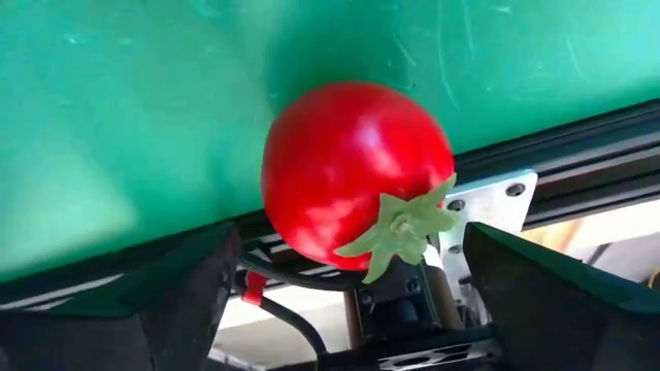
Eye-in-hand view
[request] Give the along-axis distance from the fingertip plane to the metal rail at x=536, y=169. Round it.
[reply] 0.08 m.
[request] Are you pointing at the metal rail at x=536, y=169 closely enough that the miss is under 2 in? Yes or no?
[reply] No.
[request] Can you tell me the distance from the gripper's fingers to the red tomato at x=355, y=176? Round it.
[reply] 0.02 m.
